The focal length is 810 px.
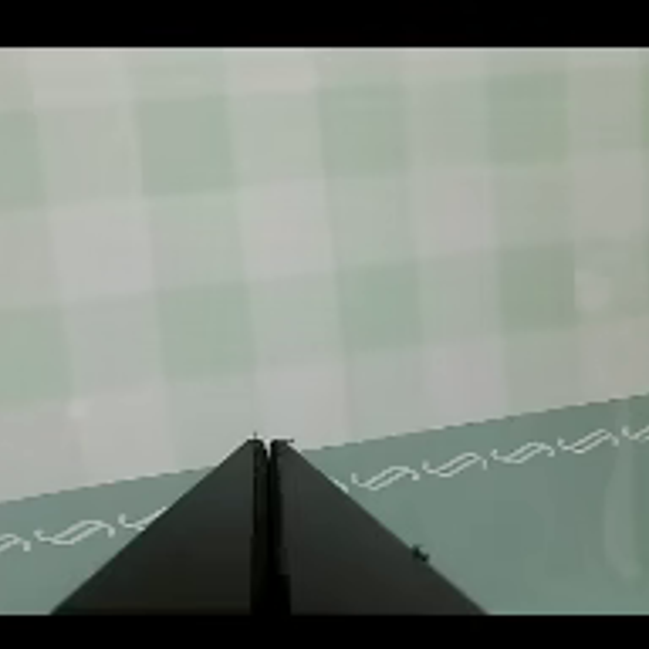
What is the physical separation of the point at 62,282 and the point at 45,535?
10.9 centimetres

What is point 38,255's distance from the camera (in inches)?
12.97

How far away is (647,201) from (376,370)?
16.0 centimetres

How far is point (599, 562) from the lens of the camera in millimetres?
414

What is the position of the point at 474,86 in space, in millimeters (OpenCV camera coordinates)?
(69, -109, 379)

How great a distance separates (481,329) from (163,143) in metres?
0.17

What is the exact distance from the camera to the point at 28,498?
33.6 cm

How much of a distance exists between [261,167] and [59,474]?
0.519 ft

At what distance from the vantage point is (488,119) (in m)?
0.38

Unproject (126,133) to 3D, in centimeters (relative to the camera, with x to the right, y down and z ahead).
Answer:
(-8.2, -8.0, 33.6)

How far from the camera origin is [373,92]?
0.37 meters

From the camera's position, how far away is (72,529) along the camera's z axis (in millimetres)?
341

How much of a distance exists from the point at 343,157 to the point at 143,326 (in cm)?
11.5

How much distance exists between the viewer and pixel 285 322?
14.22 inches

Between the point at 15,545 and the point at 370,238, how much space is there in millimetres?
204

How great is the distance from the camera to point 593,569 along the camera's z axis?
413 mm

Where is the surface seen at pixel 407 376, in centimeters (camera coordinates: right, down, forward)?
(3.8, 2.4, 38.1)

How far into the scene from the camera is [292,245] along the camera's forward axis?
359 millimetres
